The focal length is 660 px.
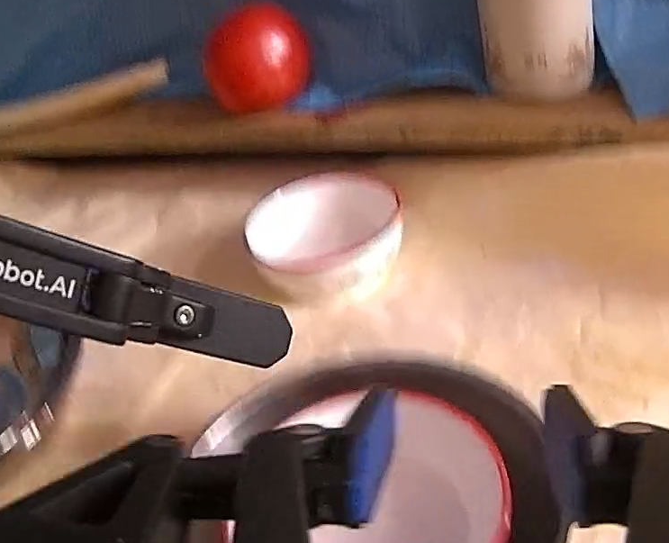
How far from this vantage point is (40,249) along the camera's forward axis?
0.135m

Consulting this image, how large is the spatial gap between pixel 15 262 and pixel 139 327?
0.037 meters

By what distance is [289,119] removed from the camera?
41.2 centimetres

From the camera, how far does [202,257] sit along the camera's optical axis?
0.426 m

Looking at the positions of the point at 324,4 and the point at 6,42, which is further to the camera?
the point at 6,42

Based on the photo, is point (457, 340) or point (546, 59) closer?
point (457, 340)

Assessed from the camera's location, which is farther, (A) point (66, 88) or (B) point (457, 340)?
(A) point (66, 88)

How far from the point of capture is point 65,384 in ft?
1.013

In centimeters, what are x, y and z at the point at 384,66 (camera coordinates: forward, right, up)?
(43.0, 3.0, 13.7)

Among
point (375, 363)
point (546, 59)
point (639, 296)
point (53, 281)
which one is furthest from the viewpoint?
point (546, 59)

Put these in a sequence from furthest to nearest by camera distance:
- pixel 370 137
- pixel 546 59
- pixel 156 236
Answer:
pixel 156 236 → pixel 370 137 → pixel 546 59

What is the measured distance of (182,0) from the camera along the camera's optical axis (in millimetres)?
472

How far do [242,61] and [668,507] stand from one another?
380mm

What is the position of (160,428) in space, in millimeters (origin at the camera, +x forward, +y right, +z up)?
(307, -85, -74)

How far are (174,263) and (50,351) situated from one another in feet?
0.379

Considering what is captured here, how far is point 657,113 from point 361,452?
298 mm

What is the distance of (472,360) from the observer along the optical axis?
0.300 meters

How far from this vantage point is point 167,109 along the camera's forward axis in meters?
0.478

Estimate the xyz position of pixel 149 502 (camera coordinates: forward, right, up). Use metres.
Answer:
(0.077, -0.024, -0.028)

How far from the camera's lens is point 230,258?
418mm

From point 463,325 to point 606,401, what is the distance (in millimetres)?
86

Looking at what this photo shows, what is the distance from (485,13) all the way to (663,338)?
0.674ft

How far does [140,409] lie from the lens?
0.320m
